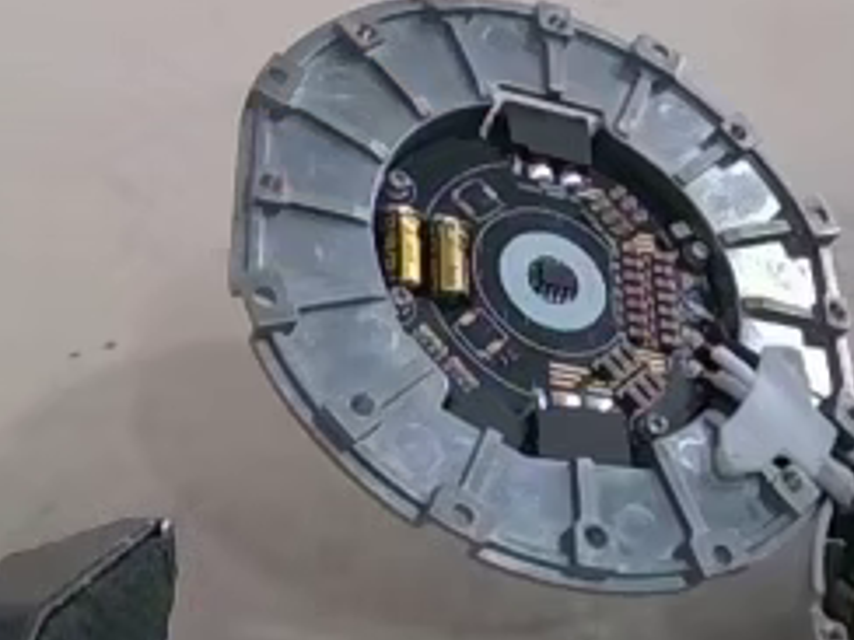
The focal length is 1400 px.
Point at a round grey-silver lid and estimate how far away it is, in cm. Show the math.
Position in the image: (533, 278)
Endpoints: (296, 46), (786, 535)
Size in pixels = √((786 - 296)² + (535 - 46)²) = 692 px
Actual size ≈ 8.7 cm
Depth = focal length · actual size / size in pixels = 1400 · 8.7 / 692 = 17.6 cm
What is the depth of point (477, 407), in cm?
17.0
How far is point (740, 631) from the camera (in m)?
0.201
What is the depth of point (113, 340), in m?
0.249
